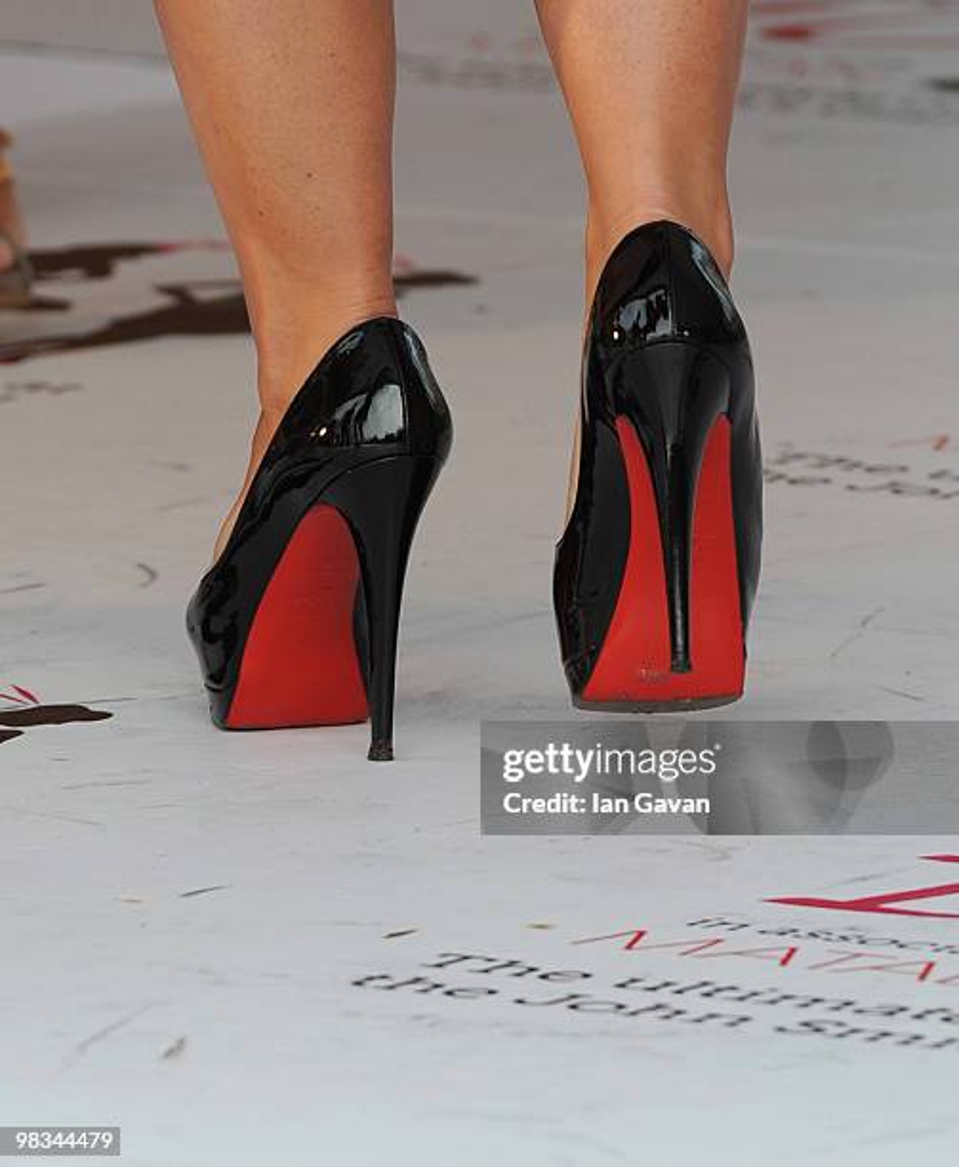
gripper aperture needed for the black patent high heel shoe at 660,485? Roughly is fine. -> 8 cm
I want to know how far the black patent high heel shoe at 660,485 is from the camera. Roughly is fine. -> 179 cm
